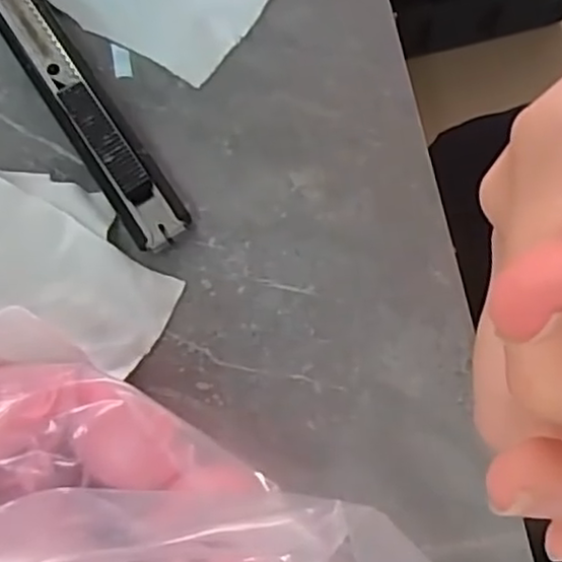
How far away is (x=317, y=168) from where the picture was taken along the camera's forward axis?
0.604ft

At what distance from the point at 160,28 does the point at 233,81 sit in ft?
0.079

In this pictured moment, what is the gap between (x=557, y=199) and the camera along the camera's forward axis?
0.315ft

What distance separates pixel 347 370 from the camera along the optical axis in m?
0.173

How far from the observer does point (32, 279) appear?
0.575ft

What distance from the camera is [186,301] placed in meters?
0.178

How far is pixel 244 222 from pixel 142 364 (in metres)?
0.044

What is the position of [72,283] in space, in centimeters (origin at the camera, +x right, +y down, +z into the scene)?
(-5.2, 0.1, 17.7)

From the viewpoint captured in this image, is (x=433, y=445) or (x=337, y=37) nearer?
(x=433, y=445)

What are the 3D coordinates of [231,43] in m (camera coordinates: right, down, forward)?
(-0.014, -0.066, 0.190)

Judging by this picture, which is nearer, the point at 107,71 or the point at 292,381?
the point at 292,381

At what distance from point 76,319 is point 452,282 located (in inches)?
3.75

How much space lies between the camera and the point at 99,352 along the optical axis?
17.5cm

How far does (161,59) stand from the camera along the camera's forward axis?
0.627ft

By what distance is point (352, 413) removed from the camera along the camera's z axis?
0.171m

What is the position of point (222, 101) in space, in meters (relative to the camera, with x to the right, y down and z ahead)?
(-0.016, -0.049, 0.190)

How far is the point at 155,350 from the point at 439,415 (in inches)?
2.84

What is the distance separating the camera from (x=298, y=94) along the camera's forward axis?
18.9cm
